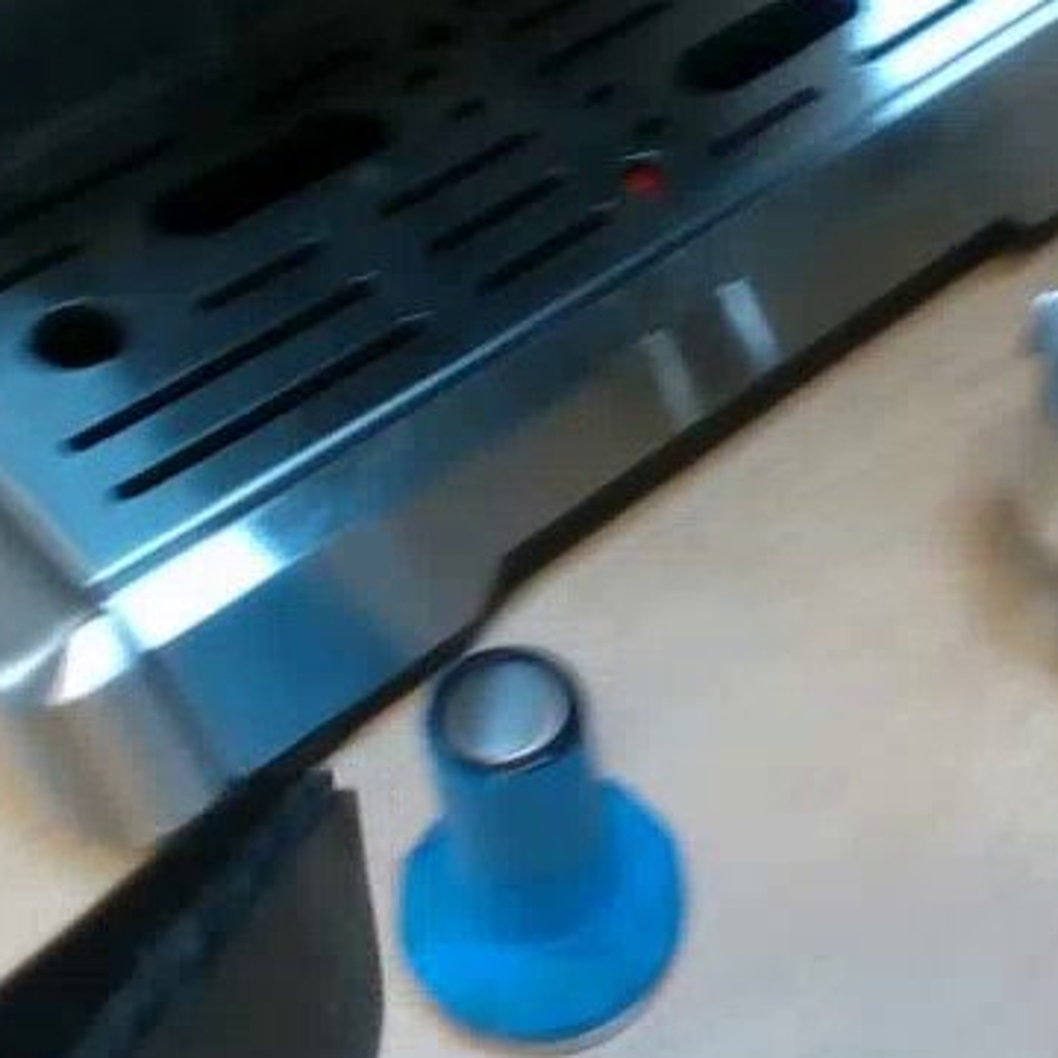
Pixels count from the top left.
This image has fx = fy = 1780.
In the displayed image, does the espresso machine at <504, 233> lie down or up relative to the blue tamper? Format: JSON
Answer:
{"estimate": "up"}
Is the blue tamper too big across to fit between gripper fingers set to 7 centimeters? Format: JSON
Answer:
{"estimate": false}
